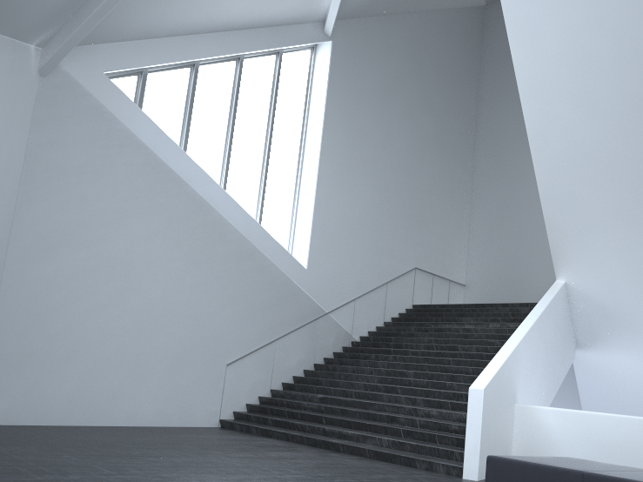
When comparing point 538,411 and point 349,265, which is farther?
point 349,265

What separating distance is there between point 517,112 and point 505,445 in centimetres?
1544

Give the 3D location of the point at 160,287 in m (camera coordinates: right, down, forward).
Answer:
(-3.04, 0.88, 14.85)

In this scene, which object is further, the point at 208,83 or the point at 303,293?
the point at 303,293

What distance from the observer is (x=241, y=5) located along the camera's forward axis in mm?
15654

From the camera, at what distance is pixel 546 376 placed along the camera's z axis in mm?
14599

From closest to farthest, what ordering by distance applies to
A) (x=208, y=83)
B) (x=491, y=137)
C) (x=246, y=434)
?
(x=246, y=434)
(x=208, y=83)
(x=491, y=137)

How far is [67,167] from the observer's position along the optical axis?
13253mm

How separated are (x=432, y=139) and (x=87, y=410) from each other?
14.0 m

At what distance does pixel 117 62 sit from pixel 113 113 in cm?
94

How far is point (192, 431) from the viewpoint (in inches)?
570

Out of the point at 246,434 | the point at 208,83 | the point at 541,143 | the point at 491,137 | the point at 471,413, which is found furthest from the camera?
the point at 491,137

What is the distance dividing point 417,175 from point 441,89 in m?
3.31

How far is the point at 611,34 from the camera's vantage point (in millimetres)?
11066

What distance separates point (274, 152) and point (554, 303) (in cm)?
749

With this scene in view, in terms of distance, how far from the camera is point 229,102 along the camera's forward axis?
56.8 feet

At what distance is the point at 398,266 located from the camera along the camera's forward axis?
2191 cm

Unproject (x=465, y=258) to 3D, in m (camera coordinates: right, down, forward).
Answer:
(4.81, 0.59, 25.46)

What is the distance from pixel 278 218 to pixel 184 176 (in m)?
3.76

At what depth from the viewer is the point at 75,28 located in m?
12.3

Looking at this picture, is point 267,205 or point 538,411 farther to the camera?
point 267,205

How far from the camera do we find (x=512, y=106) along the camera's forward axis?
993 inches

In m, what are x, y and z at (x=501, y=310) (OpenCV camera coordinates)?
(4.59, 1.76, 19.44)
